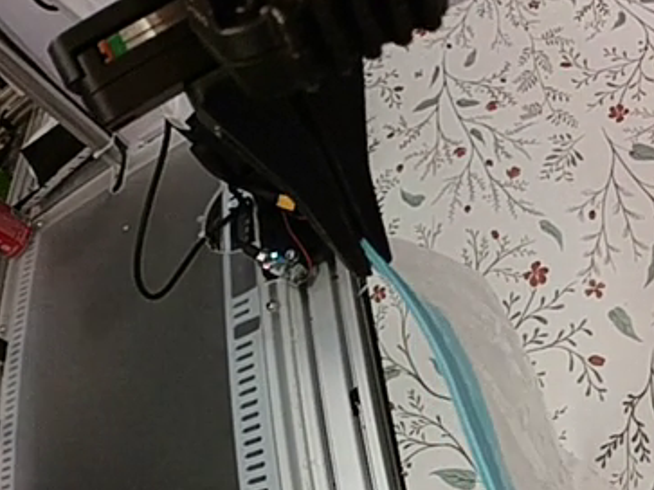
Q1. What depth would a depth sensor at the camera report for the spot at pixel (x=454, y=119)?
A1. 548 mm.

Q2. Out of the spot at pixel (x=26, y=204) and the spot at pixel (x=125, y=436), which is closer in?
A2. The spot at pixel (x=125, y=436).

Q3. Distance to the spot at pixel (x=161, y=220) exceeds distance to the spot at pixel (x=260, y=78) by how much?
A3. 599 mm.

Q4. How far is the spot at pixel (x=179, y=137) from me, looking through this camera?
A4. 752 mm.

Q5. Between the spot at pixel (x=454, y=119) and the spot at pixel (x=310, y=289), what's the distance?
A5. 201 mm.

Q6. How far back from the lens is the spot at pixel (x=310, y=289)?
A6. 529 mm.

Q7. how far the spot at pixel (x=179, y=137) from the spot at pixel (x=260, y=78)
A7. 698 mm.

